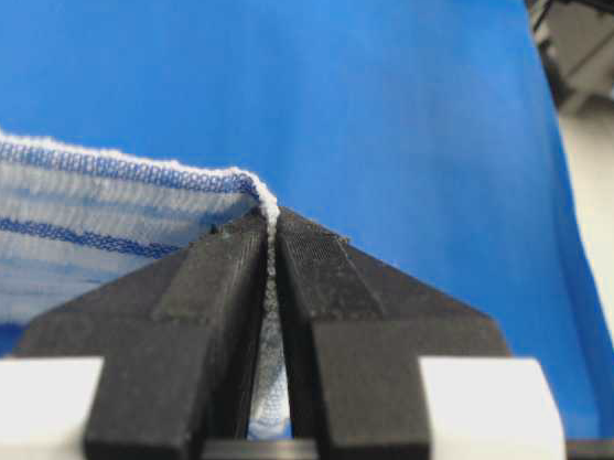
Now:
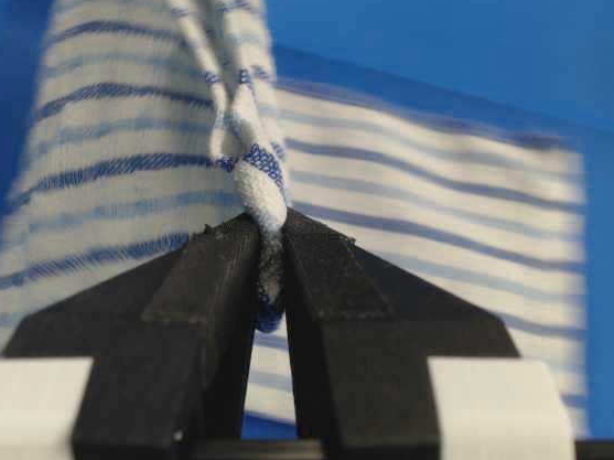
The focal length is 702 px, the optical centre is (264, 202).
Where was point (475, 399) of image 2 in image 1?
on the gripper
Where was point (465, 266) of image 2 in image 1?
out of view
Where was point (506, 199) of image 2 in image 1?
out of view
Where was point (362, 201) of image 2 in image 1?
out of view
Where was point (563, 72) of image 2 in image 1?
hidden
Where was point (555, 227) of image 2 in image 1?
out of view
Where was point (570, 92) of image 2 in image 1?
hidden
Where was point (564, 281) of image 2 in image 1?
out of view
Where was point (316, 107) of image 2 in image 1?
out of view
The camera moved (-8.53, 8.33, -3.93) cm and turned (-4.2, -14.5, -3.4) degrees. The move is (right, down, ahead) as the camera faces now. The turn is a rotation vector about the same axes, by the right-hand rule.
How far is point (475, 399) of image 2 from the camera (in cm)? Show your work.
In image 1: it moves with the camera, so can't triangulate
Depth ≈ 7.0 cm
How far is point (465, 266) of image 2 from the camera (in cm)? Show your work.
In image 1: out of view, so can't triangulate
Depth ≈ 26.0 cm
